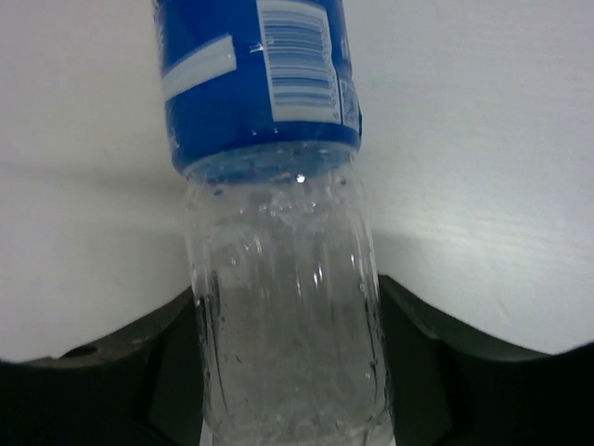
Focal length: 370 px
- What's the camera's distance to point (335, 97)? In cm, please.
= 11.3
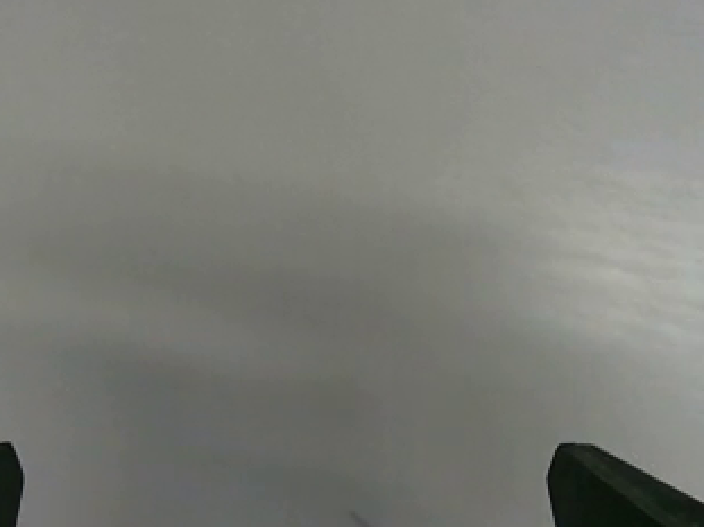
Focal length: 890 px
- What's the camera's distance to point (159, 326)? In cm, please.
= 26.8
